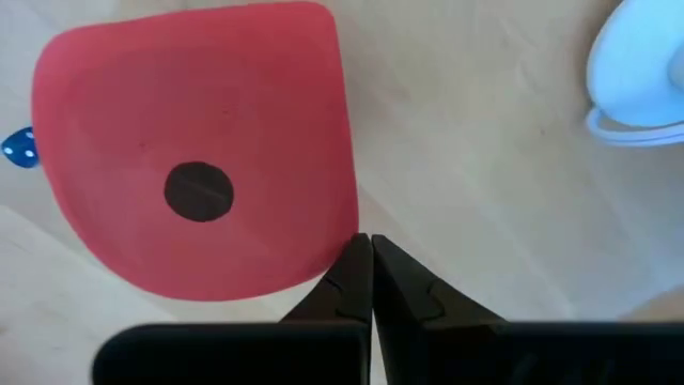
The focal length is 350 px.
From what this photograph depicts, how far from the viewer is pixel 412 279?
0.075 meters

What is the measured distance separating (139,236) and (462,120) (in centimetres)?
14.4

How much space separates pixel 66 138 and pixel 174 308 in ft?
0.446

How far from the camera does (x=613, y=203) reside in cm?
19.2

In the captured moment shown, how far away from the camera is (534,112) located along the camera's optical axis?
0.167m

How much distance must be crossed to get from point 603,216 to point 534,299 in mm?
65

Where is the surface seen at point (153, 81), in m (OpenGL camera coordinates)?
(-0.056, 0.033, -0.103)

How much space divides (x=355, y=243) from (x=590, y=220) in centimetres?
17.0

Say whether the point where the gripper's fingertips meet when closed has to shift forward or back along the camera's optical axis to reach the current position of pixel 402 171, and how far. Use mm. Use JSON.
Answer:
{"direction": "forward", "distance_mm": 68}

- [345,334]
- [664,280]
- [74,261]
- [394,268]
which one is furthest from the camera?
[664,280]

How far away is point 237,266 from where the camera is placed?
11.7 cm

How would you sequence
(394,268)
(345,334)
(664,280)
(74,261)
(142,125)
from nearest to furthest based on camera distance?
(345,334)
(394,268)
(142,125)
(74,261)
(664,280)

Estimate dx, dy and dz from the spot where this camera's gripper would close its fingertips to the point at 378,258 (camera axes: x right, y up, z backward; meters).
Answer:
(-0.001, 0.002, 0.022)

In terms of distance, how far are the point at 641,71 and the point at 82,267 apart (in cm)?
28.8

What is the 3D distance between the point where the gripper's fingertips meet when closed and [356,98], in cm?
8.0

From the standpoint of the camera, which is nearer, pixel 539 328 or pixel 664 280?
pixel 539 328

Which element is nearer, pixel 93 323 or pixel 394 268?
pixel 394 268

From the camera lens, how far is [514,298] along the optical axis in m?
0.219

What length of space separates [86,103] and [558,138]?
7.84 inches

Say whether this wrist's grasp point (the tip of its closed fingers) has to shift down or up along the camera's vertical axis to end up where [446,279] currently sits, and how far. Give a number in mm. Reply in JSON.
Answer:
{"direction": "down", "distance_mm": 35}

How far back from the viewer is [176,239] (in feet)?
0.374

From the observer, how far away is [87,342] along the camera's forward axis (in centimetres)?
21.7

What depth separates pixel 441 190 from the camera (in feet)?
0.601

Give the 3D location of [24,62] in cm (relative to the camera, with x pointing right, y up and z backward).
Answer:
(-13.5, 5.5, -14.8)

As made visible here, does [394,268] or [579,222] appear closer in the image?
[394,268]

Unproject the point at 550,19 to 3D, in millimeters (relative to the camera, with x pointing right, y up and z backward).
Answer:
(92, 75, -150)

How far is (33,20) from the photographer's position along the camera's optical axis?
0.464ft
